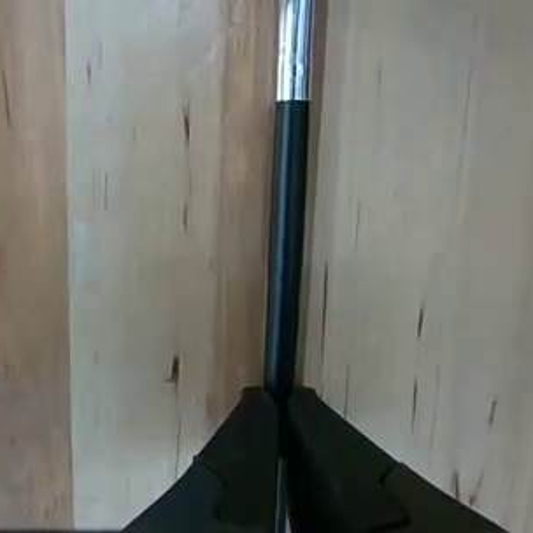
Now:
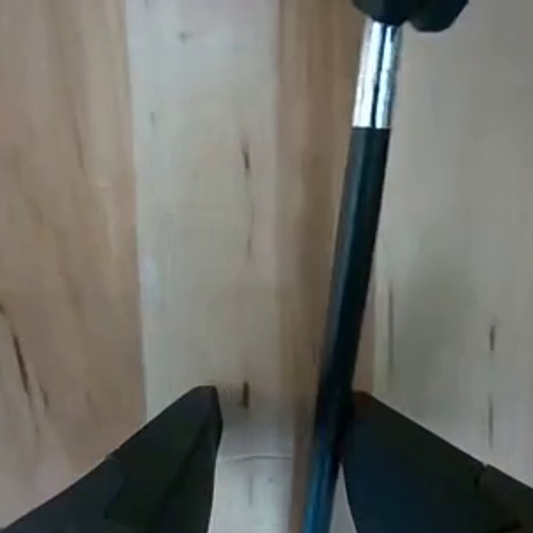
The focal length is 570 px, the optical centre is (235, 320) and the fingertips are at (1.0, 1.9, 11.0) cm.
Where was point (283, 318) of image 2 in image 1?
[218, 291]
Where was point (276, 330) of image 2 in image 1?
[211, 303]
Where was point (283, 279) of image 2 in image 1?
[219, 251]
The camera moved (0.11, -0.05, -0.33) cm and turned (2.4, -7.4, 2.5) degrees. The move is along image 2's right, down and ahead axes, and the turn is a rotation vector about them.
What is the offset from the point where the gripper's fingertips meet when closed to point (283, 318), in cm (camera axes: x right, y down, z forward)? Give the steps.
In image 1: (218, 291)
Lens distortion: small
Without the rotation = (218, 291) rotated by (-2.4, 7.4, -2.5) degrees = (291, 314)
Shift in x = 291 - 283 = 8 px, too small to triangulate
Estimated depth: about 10.5 cm
Right of the camera = (x - centre x) * depth / focal length = (283 - 235) * 10.5 / 570 = 0.9 cm
Down from the camera = (y - centre y) * depth / focal length = (318 - 320) * 10.5 / 570 = 0.0 cm
From the fingertips = (right, down, depth) - fingertips = (0.9, 0.0, 10.5) - (1.0, 1.9, 11.0) = (-0.1, -1.9, -0.5) cm
If I closed now, would that point be between the fingertips? no
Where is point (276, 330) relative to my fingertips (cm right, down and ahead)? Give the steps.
In image 1: (211, 303)
Lens distortion: small
Without the rotation = (211, 303) rotated by (-2.4, 7.4, -2.5) degrees = (285, 326)
Shift in x = 285 - 276 = 9 px, too small to triangulate
Estimated depth: about 10.6 cm
Right of the camera = (x - centre x) * depth / focal length = (276 - 235) * 10.6 / 570 = 0.8 cm
Down from the camera = (y - centre y) * depth / focal length = (330 - 320) * 10.6 / 570 = 0.2 cm
From the fingertips = (right, down, depth) - fingertips = (0.8, 0.2, 10.6) - (1.0, 1.9, 11.0) = (-0.2, -1.7, -0.4) cm
If I closed now, would that point be between the fingertips? maybe
